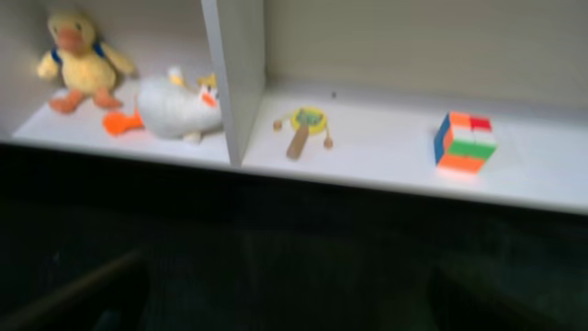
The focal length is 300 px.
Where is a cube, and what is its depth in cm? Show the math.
Location: (464, 142)
Opposite edges: (461, 170), (470, 115)
Size in the image = sqrt((470 - 461)**2 + (170 - 115)**2) = 56 px
Physical size ~ 7.0 cm
Distance = focal length * physical size / size in the image = 300 * 7.0 / 56 = 37.5 cm
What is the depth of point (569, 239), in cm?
42.6
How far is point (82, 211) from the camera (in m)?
0.424
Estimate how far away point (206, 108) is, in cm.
36.2
